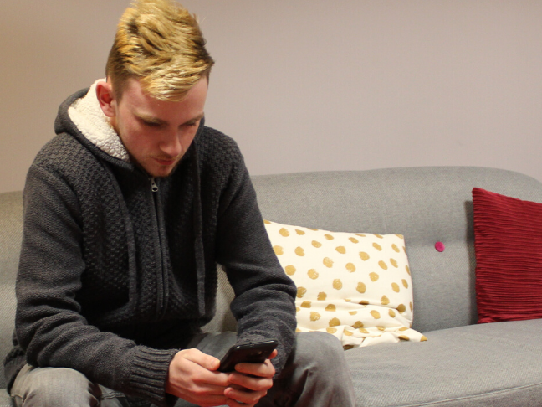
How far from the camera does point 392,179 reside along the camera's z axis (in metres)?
2.14

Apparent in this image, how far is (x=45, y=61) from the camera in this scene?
6.70 ft

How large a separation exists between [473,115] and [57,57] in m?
1.47

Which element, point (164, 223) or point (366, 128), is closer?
point (164, 223)

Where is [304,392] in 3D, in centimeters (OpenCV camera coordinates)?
(5, 31, 125)

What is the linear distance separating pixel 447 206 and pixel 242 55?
739mm

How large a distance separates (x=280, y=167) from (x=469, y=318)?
720 millimetres

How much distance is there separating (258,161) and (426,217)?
543 mm

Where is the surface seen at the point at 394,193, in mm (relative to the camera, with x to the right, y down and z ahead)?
(330, -29, 2115)

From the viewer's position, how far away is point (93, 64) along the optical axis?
2.10 meters

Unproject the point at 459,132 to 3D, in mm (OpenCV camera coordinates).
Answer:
(646, -245, 2723)

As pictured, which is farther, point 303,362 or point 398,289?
point 398,289

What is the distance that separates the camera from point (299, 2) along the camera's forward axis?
2387mm

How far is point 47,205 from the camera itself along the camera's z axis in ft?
4.09

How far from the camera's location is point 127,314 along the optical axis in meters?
1.32

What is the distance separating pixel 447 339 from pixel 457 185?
546 mm

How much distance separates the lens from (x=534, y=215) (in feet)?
6.87

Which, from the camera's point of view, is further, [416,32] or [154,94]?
[416,32]

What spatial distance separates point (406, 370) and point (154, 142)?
680 millimetres

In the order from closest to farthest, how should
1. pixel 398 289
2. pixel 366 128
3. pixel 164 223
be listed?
pixel 164 223, pixel 398 289, pixel 366 128

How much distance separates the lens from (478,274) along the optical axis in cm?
204

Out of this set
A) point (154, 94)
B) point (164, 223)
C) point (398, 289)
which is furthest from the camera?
point (398, 289)

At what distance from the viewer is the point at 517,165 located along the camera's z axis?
286 centimetres
